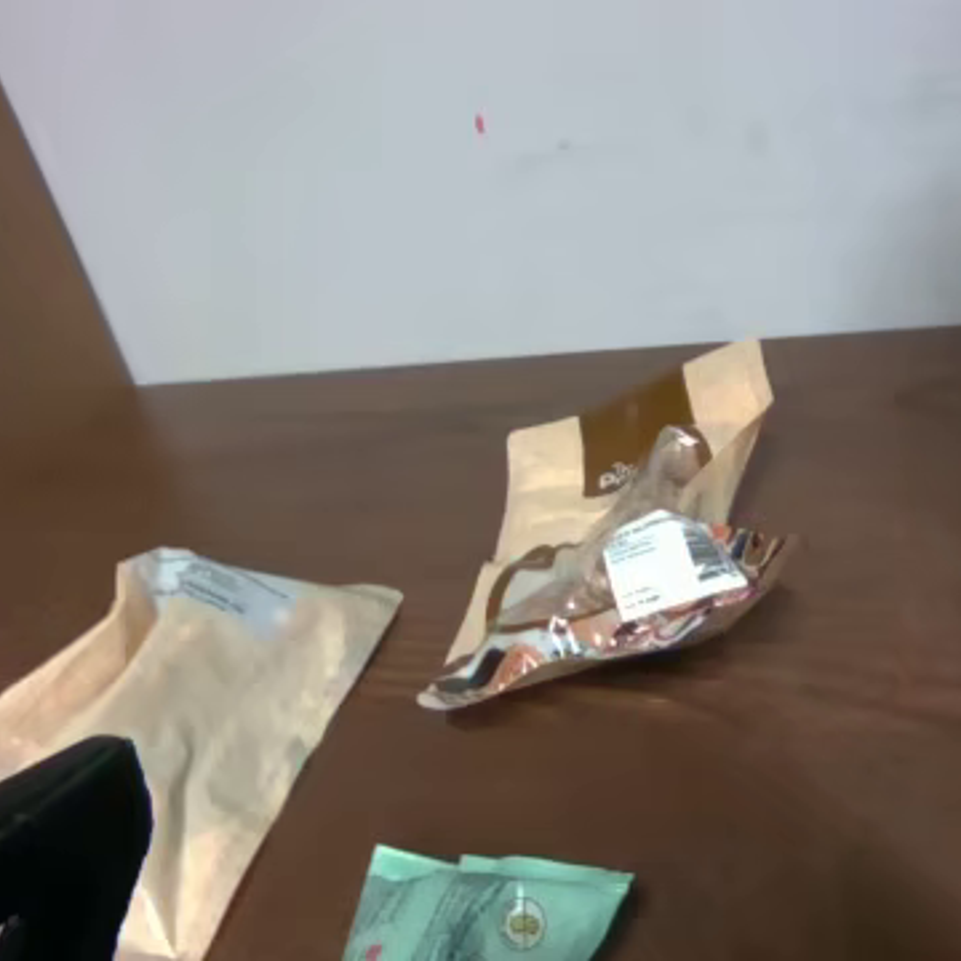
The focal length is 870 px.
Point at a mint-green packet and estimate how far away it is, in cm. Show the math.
Location: (513, 908)
Edge pixels: (361, 903), (620, 903)
Size in pixels = 620 - 361 = 259 px
Physical size ≈ 7.5 cm
Distance = focal length × physical size / size in pixels = 870 × 7.5 / 259 = 25.2 cm
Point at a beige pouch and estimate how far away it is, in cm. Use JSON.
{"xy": [212, 671], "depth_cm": 34.8}
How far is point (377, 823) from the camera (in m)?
0.31
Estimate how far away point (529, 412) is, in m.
0.57
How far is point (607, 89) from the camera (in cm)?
54.9
